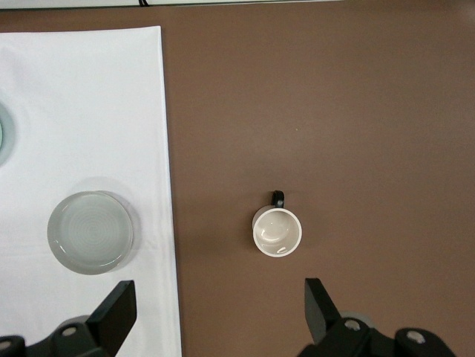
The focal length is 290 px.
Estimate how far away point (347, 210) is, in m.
0.644
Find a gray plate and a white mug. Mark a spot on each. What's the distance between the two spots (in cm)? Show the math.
Gray plate: pixel (90, 231), depth ≈ 63.1 cm
White mug: pixel (278, 231), depth ≈ 64.2 cm
Difference in the image plane ≈ 41.7 cm
Depth difference = 64.2 − 63.1 = 1.1 cm
Total distance = √(difference in the image plane² + depth difference²) = √(41.7² + 1.1²) = 41.7 cm
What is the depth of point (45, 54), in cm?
61.9
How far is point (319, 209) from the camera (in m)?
0.644
